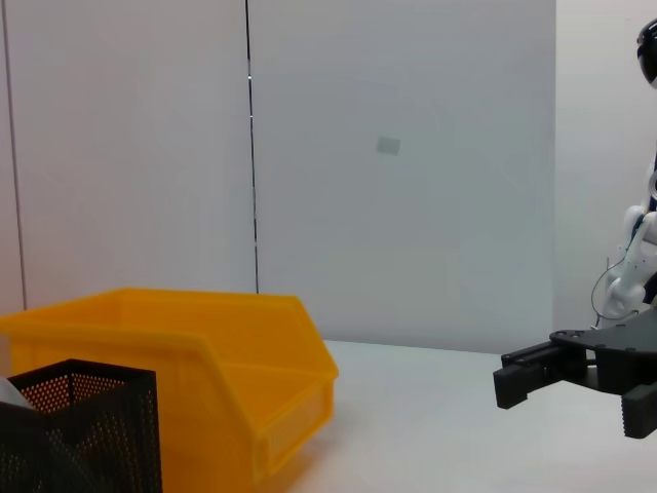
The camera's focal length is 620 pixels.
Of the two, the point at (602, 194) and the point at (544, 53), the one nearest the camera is the point at (544, 53).
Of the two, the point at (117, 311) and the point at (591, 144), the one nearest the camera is the point at (117, 311).
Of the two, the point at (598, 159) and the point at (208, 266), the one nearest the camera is the point at (208, 266).
